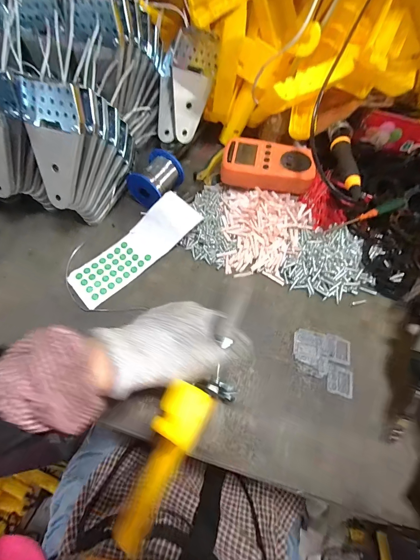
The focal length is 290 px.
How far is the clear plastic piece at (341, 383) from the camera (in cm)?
34.6
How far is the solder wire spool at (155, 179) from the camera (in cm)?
44.3
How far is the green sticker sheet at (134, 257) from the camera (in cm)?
40.5
